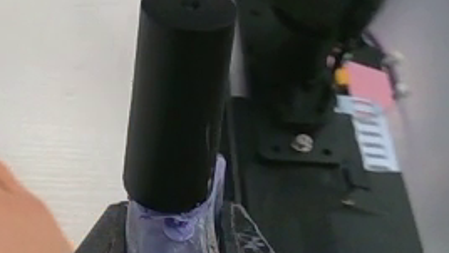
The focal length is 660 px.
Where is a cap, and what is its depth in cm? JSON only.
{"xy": [186, 20], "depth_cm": 9.3}
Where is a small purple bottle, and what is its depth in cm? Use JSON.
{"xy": [175, 168], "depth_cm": 10.9}
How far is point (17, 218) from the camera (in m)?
0.39
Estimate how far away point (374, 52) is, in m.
0.58
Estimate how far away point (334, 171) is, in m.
0.49
